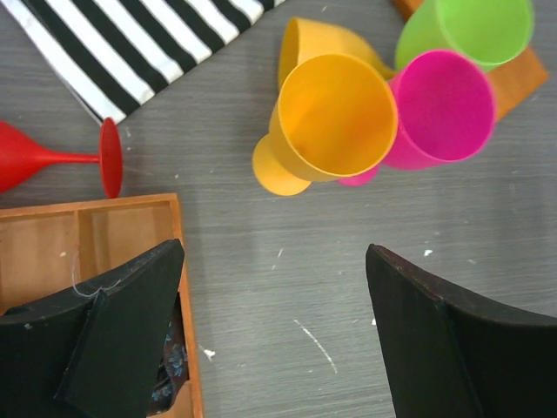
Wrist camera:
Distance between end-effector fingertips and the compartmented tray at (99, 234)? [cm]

25.6 centimeters

